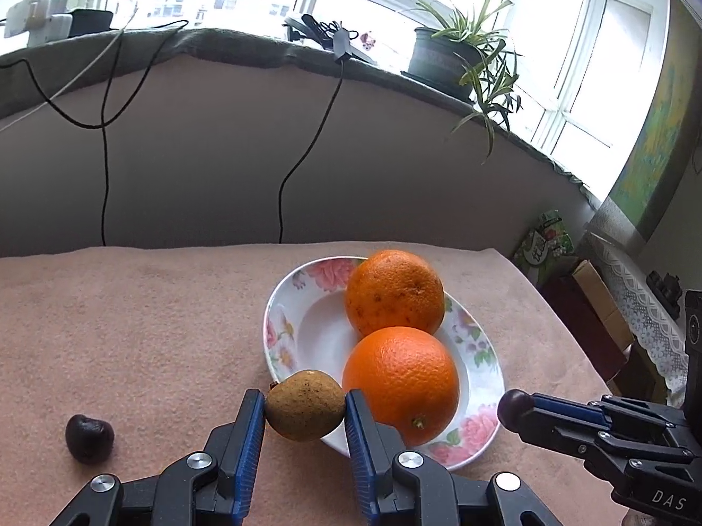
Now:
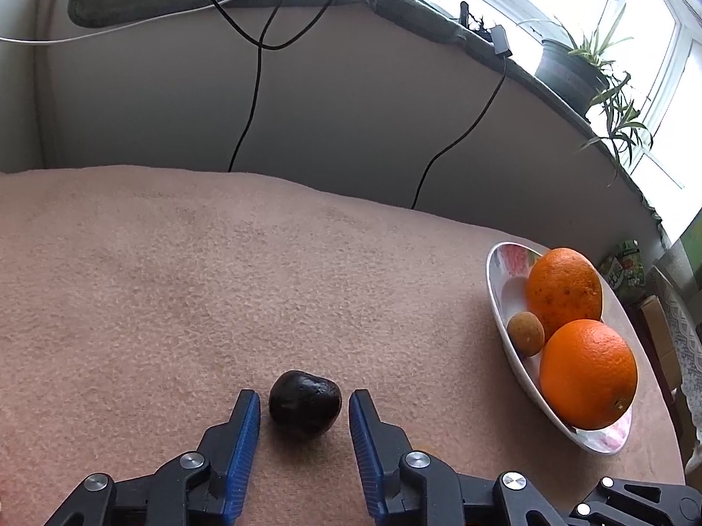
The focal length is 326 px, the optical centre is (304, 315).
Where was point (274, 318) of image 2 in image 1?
[82, 375]
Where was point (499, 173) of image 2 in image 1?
[367, 178]
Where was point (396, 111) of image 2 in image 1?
[238, 146]
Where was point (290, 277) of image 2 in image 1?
[98, 339]
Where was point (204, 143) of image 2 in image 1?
[76, 214]
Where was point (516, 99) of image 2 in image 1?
[368, 99]
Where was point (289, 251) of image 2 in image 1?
[102, 316]
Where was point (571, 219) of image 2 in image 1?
[470, 204]
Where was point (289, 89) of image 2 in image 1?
[134, 152]
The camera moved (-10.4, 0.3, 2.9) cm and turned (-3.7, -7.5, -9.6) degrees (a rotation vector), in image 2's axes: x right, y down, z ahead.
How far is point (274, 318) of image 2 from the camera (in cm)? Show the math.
Match in image 1: (82, 375)
Lens distortion: too large to triangulate
Estimated depth ≈ 15.5 cm
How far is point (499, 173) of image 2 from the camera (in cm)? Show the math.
Match in image 1: (367, 178)
Lens distortion: too large to triangulate
Estimated depth ≈ 38.8 cm
